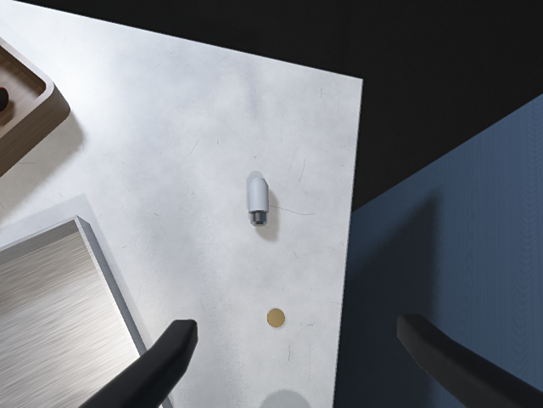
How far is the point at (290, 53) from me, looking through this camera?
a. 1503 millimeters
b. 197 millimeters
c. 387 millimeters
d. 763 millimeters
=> a.
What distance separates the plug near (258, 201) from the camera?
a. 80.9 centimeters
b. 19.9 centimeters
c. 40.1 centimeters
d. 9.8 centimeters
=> c.
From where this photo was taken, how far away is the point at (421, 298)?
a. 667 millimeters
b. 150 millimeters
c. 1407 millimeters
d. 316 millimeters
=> a.
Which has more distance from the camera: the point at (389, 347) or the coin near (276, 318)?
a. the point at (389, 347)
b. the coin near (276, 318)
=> a.
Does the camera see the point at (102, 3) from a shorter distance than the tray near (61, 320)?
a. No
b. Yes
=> a.
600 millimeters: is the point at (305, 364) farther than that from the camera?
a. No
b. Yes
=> a.
